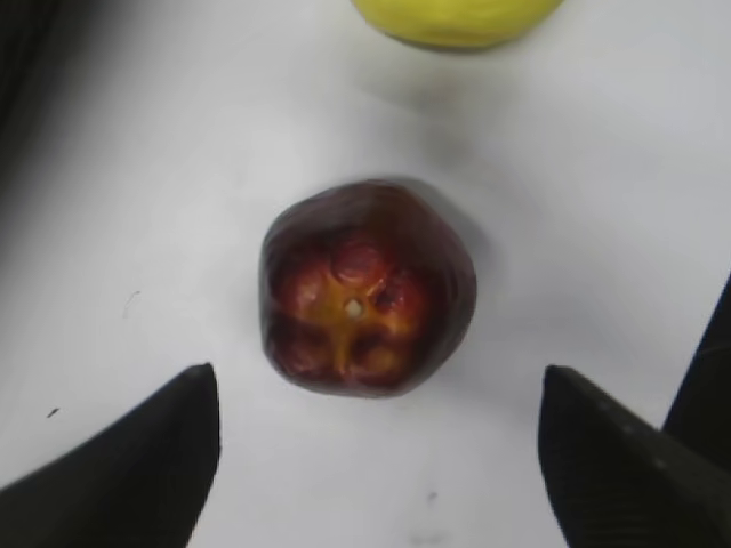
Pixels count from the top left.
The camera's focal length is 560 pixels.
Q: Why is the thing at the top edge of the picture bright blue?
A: It isn't blue; the object at the top edge is yellow.
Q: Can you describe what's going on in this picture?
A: A shiny dark red, fruit-like object sits on a white surface, with part of a yellow object visible at the top edge. Dark gripper fingers reach in from the lower left and lower right, and the view is a bit blurry.
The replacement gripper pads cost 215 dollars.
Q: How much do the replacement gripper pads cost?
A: 215 dollars
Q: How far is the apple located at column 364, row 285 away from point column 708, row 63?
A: Close to 18 centimetres.
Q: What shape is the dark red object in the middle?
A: Roundish, with slightly angular sides
